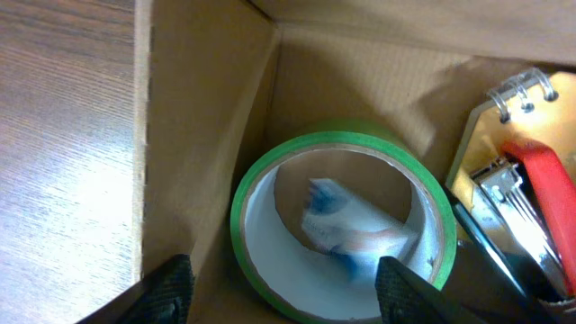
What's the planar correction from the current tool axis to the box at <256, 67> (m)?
left 0.012 m, up 0.056 m
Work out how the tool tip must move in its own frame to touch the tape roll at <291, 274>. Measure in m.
right 0.003 m, down 0.039 m, forward 0.035 m
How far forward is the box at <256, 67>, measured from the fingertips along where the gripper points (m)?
about 0.057 m
